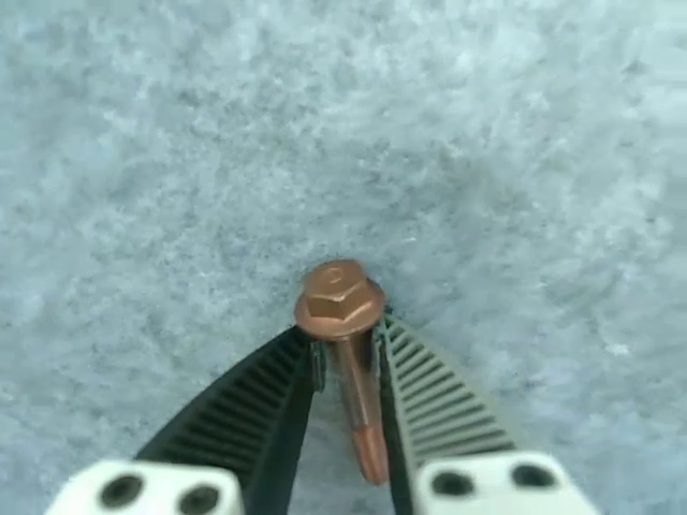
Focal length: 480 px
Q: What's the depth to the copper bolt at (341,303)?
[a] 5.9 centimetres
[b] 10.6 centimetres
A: b
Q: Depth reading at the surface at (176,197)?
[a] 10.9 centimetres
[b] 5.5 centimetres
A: a
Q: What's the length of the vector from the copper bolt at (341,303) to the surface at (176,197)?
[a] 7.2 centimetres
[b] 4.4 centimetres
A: b
